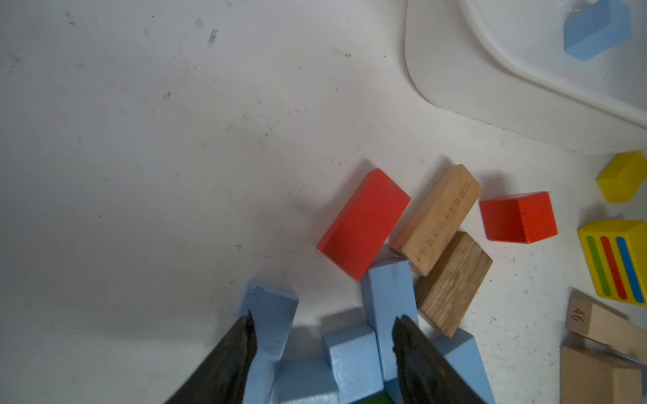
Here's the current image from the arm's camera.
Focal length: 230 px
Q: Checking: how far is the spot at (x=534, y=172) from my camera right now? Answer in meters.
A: 0.20 m
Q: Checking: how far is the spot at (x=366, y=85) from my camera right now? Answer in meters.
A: 0.16 m
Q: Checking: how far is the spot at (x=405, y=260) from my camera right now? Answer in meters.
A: 0.14 m
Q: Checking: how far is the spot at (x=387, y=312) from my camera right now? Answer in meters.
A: 0.14 m
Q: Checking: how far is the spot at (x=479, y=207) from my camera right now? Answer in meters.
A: 0.18 m
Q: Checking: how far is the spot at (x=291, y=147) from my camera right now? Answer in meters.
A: 0.15 m
